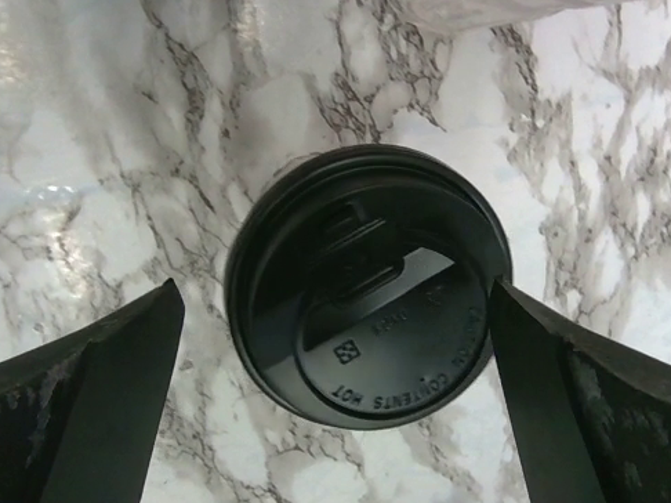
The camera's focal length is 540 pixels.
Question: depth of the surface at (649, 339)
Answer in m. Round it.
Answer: 0.33m

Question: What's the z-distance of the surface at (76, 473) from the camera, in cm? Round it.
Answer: 10cm

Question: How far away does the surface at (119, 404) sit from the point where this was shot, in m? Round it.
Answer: 0.11m

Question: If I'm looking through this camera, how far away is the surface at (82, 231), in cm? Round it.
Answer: 25cm

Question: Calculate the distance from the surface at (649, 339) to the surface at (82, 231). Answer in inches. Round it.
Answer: 13in

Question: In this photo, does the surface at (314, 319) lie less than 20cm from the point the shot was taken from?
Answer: yes

